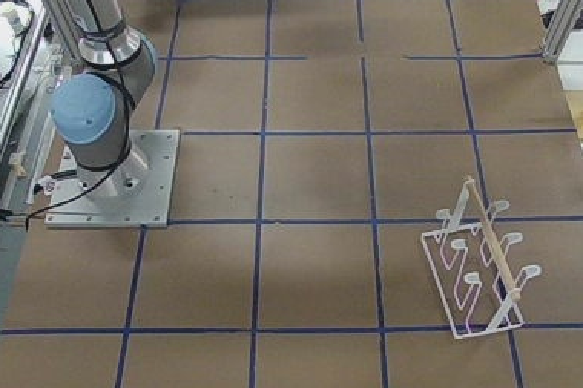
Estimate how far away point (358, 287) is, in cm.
110.5
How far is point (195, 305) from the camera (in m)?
1.089
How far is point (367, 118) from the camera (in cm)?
131.9
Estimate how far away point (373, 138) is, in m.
1.293
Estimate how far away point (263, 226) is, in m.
1.177
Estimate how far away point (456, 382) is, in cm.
101.1
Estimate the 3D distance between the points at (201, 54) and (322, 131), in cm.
39.4
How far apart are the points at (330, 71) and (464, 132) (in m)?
0.362
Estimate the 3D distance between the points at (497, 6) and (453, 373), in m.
1.029
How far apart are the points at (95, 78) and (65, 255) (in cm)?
35.6
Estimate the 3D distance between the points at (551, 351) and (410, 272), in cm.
29.5
